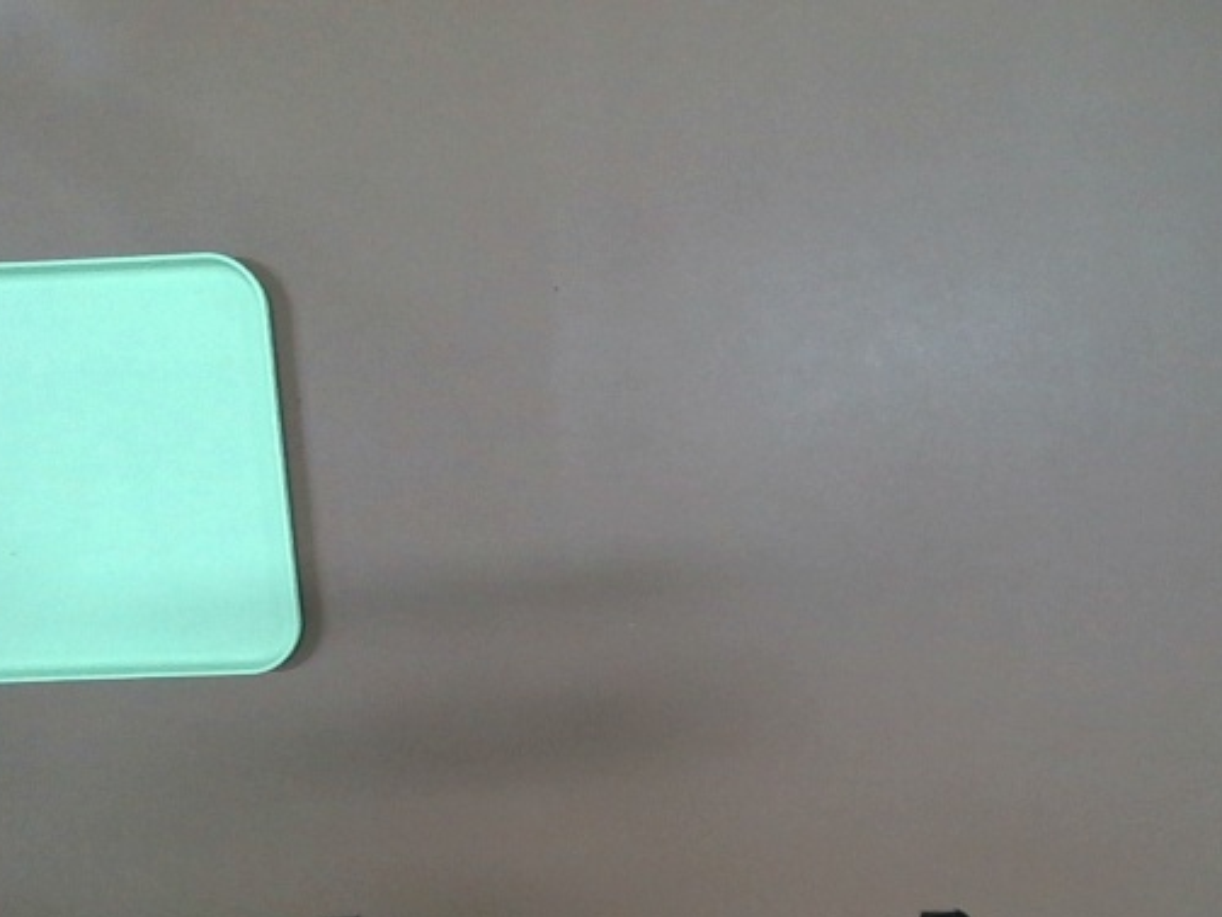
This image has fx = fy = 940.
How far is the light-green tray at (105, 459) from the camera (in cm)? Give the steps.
True size: about 26.9 cm
Edge pixels: (98, 260), (113, 677)
Size in the image = sqrt((113 - 98)^2 + (677 - 260)^2) = 417 px
Distance = focal length * true size / size in the image = 940 * 26.9 / 417 = 60.6 cm
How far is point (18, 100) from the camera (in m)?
0.571
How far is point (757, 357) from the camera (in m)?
0.580
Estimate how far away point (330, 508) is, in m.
0.604
